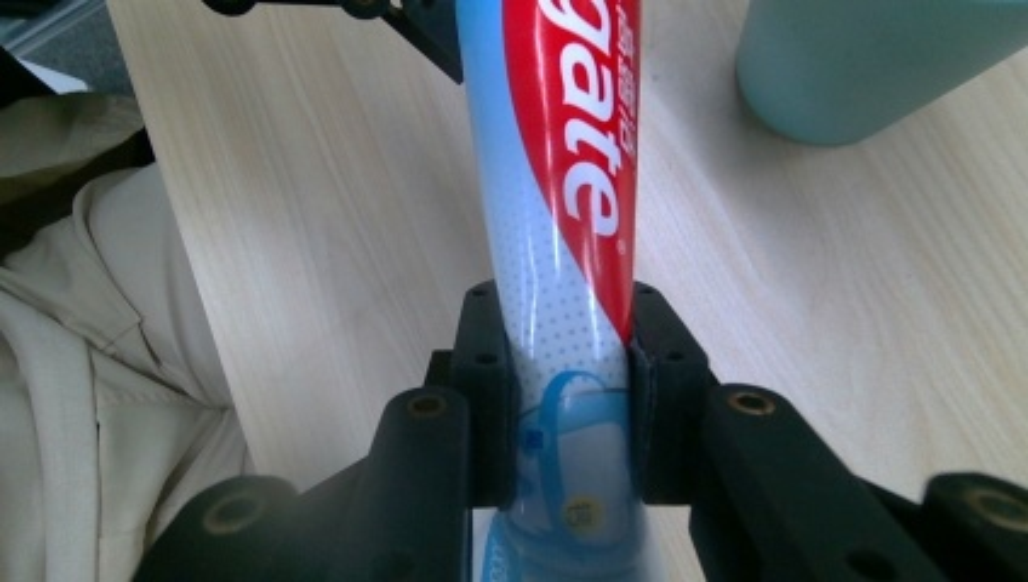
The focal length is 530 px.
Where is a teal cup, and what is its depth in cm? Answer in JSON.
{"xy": [847, 61], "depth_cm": 15.4}
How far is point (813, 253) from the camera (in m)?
0.21
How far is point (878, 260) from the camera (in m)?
0.20
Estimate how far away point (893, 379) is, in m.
0.20
